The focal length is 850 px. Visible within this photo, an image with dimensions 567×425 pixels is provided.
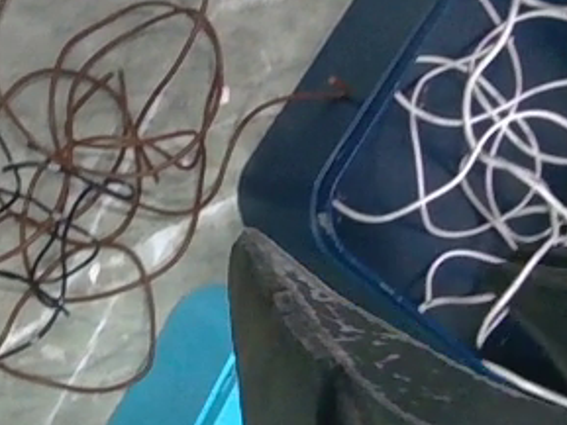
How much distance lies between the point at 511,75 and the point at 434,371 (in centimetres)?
31.9

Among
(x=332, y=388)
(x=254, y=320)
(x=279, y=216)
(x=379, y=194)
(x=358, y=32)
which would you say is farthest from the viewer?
(x=379, y=194)

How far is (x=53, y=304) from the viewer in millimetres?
298

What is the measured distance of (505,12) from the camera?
15.11 inches

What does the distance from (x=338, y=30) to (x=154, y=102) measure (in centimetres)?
8.3

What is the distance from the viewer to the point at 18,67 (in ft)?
0.93

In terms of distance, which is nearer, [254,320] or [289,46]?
[254,320]

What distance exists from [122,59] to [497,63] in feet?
0.56

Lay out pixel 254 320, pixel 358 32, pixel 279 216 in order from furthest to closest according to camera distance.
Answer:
pixel 358 32 → pixel 279 216 → pixel 254 320

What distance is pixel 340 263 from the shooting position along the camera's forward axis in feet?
0.97

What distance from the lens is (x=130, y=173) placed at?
0.31m

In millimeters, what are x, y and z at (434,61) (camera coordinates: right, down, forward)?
(61, -64, 367)

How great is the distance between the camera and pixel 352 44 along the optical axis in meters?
0.33

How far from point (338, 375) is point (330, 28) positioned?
10.77 inches

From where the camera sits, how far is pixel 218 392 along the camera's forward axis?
275 mm

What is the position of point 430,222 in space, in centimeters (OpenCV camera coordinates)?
(5.9, 0.3, 37.4)

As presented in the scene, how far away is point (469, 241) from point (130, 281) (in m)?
0.15

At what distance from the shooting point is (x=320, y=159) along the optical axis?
293 mm

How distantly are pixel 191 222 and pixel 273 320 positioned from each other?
217 millimetres

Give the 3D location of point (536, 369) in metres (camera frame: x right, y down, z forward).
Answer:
(0.106, 0.066, 0.399)

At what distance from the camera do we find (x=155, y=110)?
1.018 ft

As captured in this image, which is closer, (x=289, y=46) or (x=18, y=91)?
(x=18, y=91)
